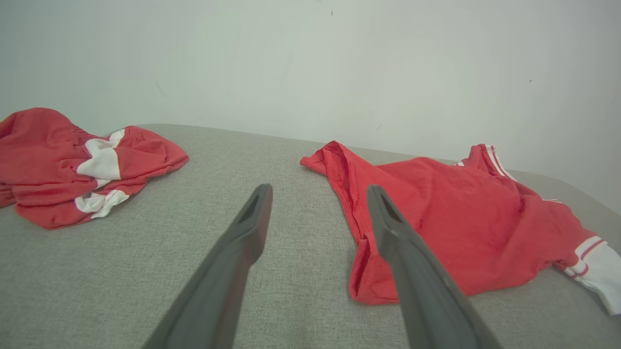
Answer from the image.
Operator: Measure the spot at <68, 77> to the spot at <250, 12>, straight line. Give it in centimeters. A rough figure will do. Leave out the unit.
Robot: 50
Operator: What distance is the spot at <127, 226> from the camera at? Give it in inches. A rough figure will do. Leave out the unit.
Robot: 9
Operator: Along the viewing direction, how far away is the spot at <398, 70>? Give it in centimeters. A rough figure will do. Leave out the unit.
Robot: 60
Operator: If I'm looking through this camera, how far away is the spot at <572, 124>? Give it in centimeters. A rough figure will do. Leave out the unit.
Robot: 69
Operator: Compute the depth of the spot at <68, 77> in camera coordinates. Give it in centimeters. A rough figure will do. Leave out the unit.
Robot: 57
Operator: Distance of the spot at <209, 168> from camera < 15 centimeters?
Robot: no
